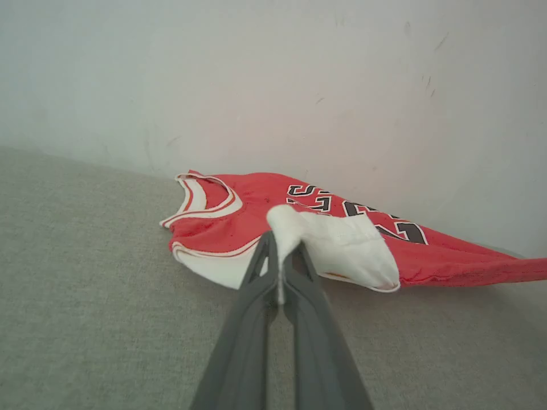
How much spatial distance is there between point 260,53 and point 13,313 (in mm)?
371

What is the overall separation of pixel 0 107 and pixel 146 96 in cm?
20.2

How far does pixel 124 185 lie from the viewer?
1.024 ft

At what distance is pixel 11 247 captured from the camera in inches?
7.99

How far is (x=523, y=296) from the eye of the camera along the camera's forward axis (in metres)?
0.36

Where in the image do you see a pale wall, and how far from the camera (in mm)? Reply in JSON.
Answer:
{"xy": [326, 85], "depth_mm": 416}

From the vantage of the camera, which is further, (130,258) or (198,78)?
(198,78)

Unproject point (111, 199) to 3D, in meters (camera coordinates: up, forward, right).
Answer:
(0.006, 0.283, -0.157)

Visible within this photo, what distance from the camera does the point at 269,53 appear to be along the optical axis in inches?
15.09

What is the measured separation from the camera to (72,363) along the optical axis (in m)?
0.15

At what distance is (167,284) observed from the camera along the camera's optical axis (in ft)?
0.70

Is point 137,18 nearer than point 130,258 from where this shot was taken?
No

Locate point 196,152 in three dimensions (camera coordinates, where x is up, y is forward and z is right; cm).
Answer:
(8.6, 46.3, -12.4)

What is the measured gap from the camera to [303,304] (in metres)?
0.07

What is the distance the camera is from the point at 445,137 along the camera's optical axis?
0.49 metres

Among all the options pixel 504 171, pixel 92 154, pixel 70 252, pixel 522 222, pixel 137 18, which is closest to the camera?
pixel 70 252

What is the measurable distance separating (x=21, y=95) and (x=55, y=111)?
0.04 m

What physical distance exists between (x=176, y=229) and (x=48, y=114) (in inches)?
12.50

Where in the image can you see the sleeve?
(337,244)
